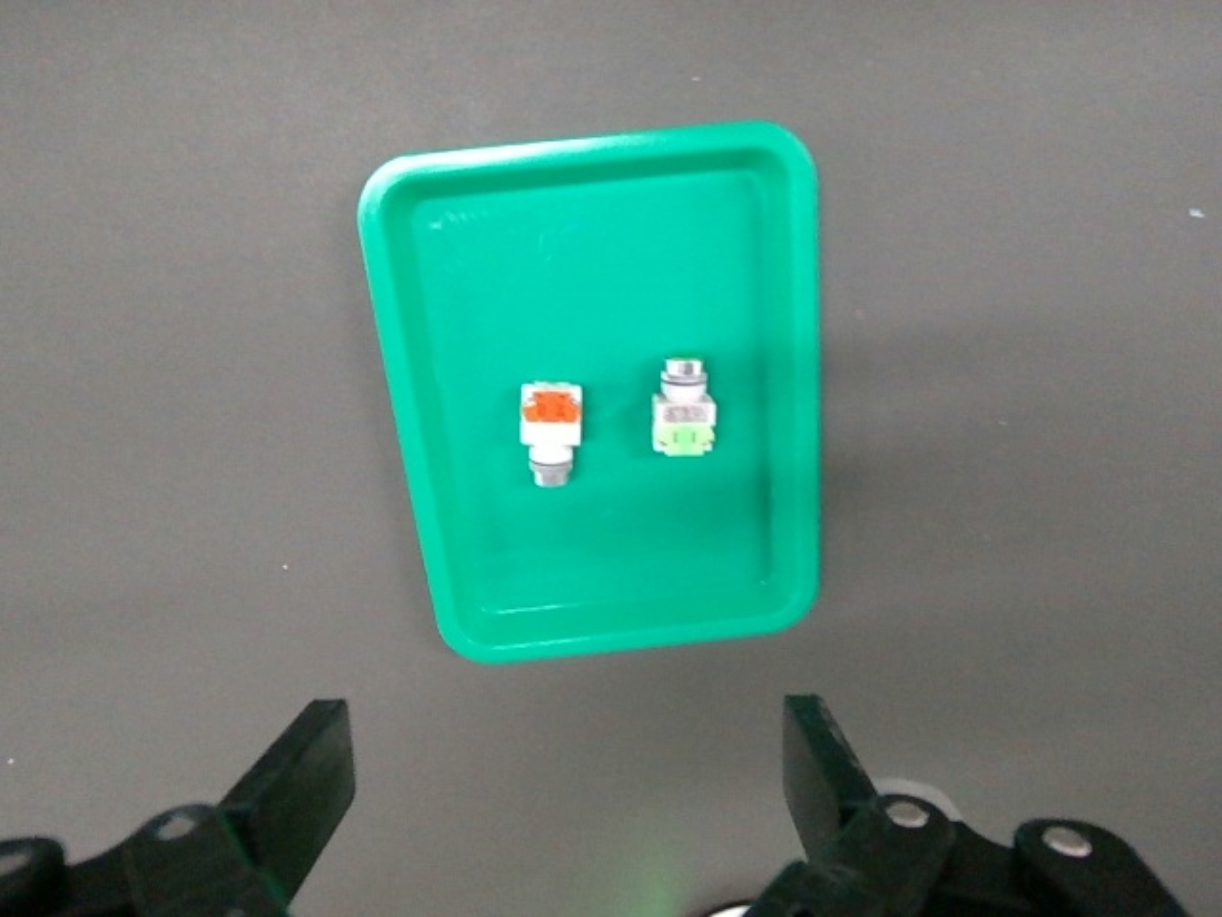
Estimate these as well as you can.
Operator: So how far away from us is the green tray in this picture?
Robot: 448 mm
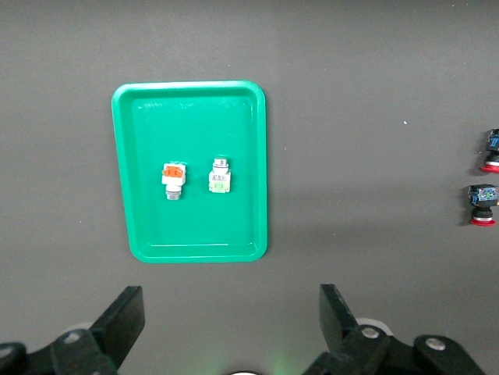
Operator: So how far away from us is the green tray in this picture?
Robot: 594 mm
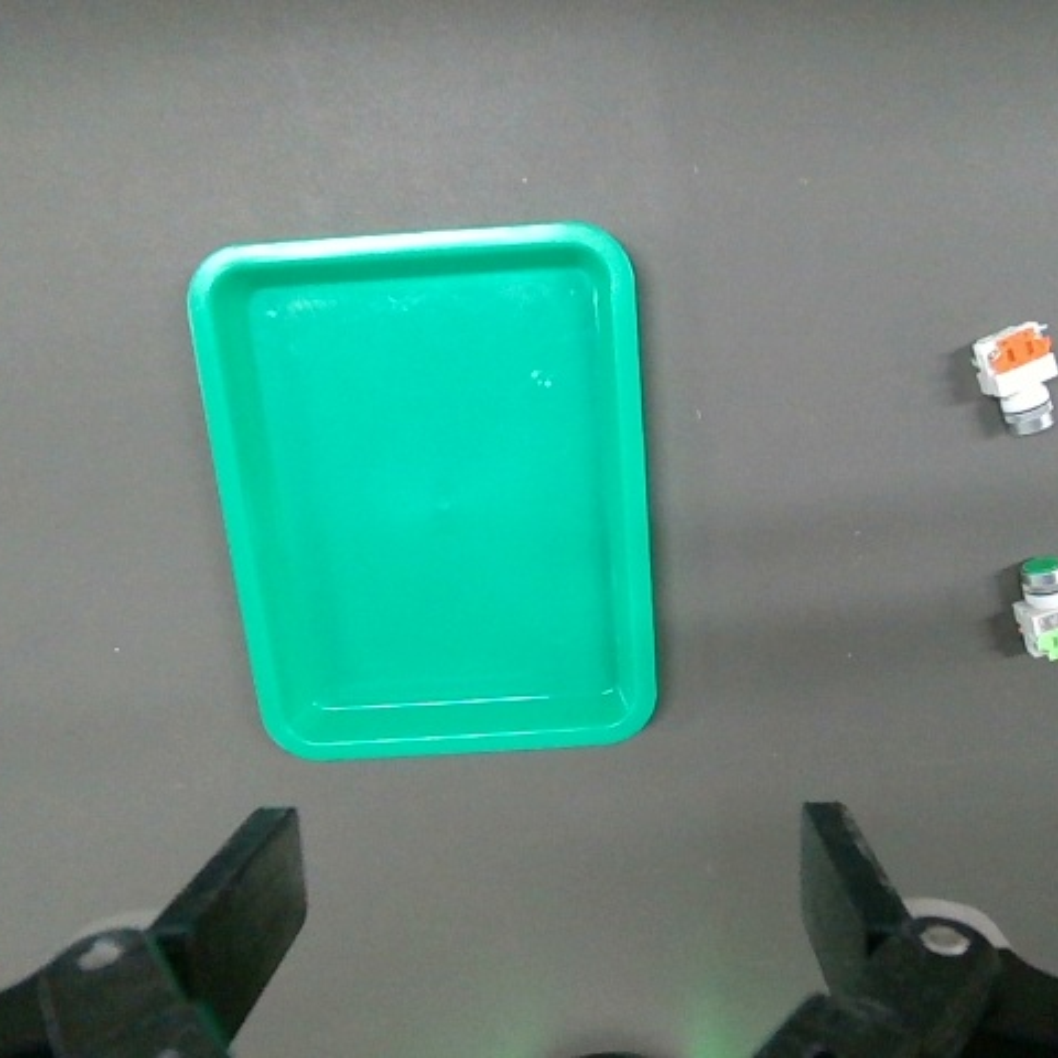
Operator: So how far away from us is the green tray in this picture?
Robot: 554 mm
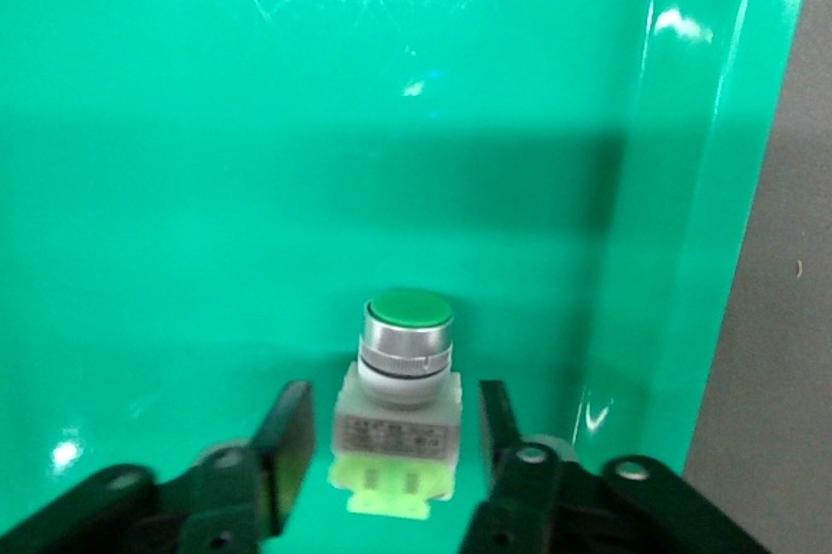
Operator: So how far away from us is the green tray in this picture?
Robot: 158 mm
